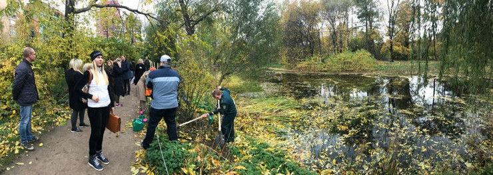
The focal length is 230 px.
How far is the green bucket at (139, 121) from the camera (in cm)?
443.0
